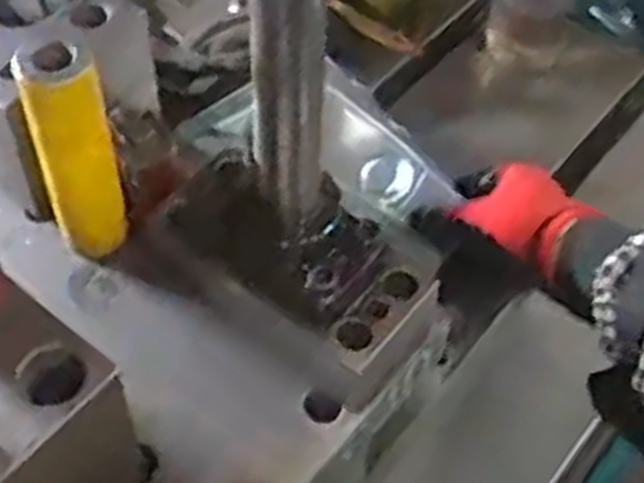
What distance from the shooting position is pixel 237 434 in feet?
1.716

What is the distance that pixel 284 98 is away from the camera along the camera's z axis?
1.428ft

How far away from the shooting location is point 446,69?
0.934 m

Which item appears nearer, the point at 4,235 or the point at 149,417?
the point at 149,417

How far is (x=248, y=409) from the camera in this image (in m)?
0.528

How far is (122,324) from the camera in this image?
55.3 cm

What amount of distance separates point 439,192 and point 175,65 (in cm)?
23.6

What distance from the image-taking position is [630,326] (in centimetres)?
52.5

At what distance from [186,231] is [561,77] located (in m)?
0.476

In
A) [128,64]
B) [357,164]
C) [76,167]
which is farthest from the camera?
[357,164]

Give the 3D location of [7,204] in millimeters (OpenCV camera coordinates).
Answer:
(-190, -22, 599)

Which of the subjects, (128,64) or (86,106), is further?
(128,64)

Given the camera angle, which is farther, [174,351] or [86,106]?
[174,351]

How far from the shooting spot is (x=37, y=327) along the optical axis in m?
0.435

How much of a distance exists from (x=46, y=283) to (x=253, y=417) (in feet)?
0.484

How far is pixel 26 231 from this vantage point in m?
0.590

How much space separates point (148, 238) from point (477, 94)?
472mm

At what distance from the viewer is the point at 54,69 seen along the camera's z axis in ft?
1.573

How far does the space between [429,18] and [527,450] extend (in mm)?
393

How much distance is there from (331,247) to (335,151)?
0.198 m

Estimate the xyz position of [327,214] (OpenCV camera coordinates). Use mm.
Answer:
(3, -13, 494)

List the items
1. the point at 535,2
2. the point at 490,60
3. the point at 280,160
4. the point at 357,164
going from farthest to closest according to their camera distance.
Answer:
1. the point at 490,60
2. the point at 535,2
3. the point at 357,164
4. the point at 280,160

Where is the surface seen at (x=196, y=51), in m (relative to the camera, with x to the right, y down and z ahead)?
(-0.099, -0.149, 0.775)
